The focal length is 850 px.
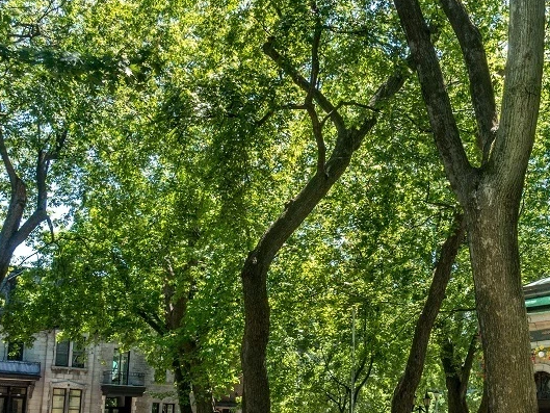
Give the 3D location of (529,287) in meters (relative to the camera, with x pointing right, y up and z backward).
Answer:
(5.69, -1.80, -18.46)

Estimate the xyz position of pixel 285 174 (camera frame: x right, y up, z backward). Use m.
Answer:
(0.31, 0.84, -22.99)

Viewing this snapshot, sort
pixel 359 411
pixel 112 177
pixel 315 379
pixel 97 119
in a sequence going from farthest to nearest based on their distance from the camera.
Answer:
pixel 359 411
pixel 315 379
pixel 112 177
pixel 97 119

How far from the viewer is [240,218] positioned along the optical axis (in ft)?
62.5

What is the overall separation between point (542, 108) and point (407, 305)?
982cm

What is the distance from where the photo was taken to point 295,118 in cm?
2186

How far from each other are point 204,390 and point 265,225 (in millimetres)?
7148

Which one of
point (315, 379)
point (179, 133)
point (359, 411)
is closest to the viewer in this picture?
point (179, 133)

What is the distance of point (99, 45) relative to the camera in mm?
20656

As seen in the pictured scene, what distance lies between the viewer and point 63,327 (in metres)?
30.6

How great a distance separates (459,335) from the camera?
30.8 metres

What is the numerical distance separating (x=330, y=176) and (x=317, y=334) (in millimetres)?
18634

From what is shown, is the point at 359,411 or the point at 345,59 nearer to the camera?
the point at 345,59

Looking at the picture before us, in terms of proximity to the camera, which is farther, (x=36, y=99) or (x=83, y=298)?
(x=83, y=298)

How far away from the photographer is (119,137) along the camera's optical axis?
24925mm

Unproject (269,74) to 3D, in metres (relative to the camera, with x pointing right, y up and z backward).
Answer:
(-0.07, 2.67, -17.77)

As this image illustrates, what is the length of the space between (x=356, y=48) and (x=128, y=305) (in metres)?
17.4

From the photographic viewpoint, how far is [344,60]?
667 inches

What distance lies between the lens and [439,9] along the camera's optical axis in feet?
53.5

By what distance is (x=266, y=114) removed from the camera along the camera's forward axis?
54.9 feet

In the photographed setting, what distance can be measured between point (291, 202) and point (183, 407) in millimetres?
19147

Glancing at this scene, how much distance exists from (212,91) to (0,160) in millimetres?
10921
